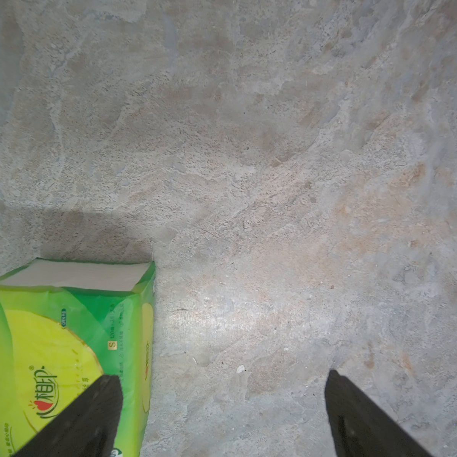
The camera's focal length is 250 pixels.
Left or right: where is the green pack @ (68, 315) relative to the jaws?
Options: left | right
left
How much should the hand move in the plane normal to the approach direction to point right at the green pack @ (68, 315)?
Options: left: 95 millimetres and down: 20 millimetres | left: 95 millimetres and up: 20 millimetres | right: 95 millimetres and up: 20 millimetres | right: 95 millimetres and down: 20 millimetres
left: 95 millimetres and down: 20 millimetres
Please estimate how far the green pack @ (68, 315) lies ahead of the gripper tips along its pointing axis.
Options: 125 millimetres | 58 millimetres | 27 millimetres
58 millimetres
